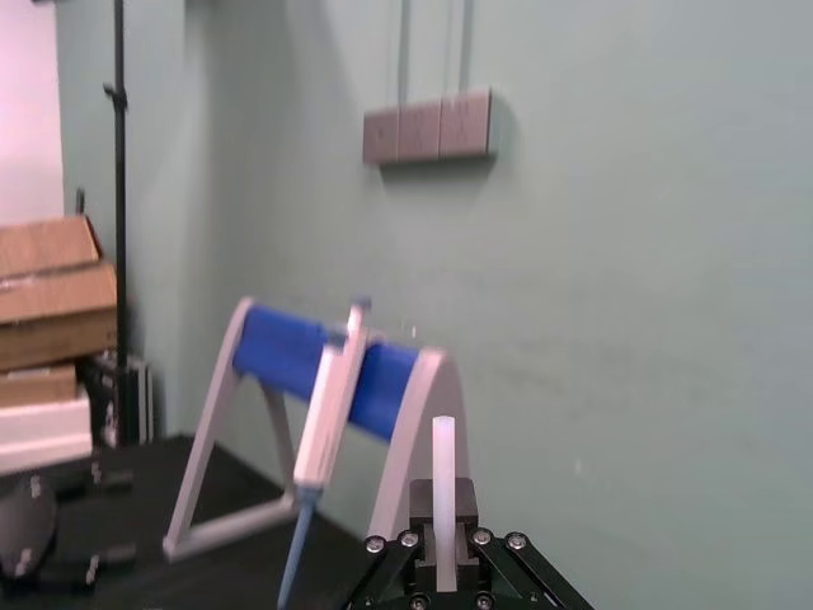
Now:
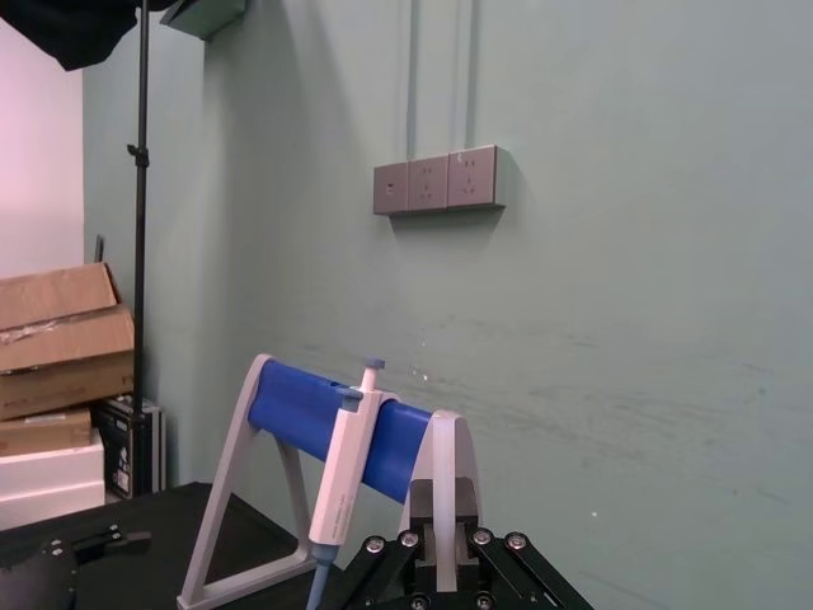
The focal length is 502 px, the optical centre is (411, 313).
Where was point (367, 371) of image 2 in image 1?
[354, 310]
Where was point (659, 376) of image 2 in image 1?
[649, 328]
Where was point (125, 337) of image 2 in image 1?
[108, 291]
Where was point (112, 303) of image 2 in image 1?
[94, 256]
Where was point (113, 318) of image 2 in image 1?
[95, 272]
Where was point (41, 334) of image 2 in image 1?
[21, 288]
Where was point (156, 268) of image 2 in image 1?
[139, 221]
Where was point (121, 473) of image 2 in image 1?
[108, 428]
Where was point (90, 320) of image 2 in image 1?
[72, 274]
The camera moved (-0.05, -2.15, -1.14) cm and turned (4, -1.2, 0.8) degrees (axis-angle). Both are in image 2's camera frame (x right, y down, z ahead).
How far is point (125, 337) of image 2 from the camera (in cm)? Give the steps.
Same point in image 1: (108, 291)
Lens distortion: small
Without the rotation = (108, 291) rotated by (-4, 1.2, -0.8) degrees = (122, 330)
Shift in y = 330 - 337 = -7 px, too small to triangulate
Depth by eye ~ 165.4 cm
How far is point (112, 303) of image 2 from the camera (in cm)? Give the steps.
Same point in image 1: (94, 256)
Lens distortion: small
Without the rotation = (94, 256) rotated by (-4, 1.2, -0.8) degrees = (110, 296)
Shift in y = 296 - 303 = -7 px, too small to triangulate
Depth by eye ~ 165.8 cm
